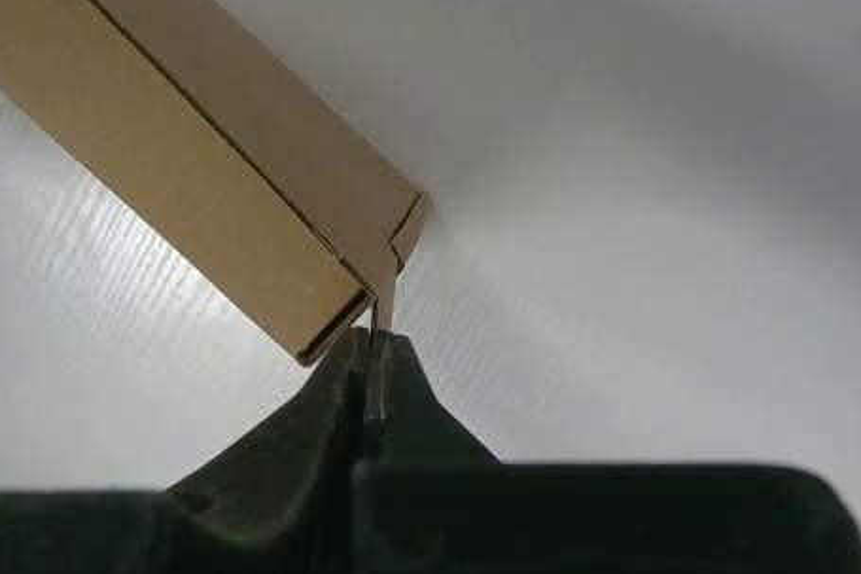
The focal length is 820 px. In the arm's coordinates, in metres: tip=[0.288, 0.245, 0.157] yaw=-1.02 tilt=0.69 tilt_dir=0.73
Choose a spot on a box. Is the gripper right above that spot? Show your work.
Box: pixel (122, 101)
Going straight down, the gripper lands at: (454, 220)
Gap right in the picture: about -0.053 m
Gap up in the picture: about 0.044 m
Picture right, in the arm's axes = (cos(yaw), sin(yaw)) = (cos(-1.02), sin(-1.02)) = (0.523, -0.852)
Picture up, in the arm's axes = (-sin(yaw), cos(yaw)) = (0.852, 0.523)
Move = gap right * picture right + gap up * picture up = -0.053 * (0.523, -0.852) + 0.044 * (0.852, 0.523) = (0.010, 0.068) m
New position = tip + move = (0.288, 0.245) + (0.010, 0.068) = (0.298, 0.313) m
Length of the move = sqrt(0.010^2 + 0.068^2) = 0.069 m
Lined up (within 0.02 m)? 0.069 >= 0.02, so no
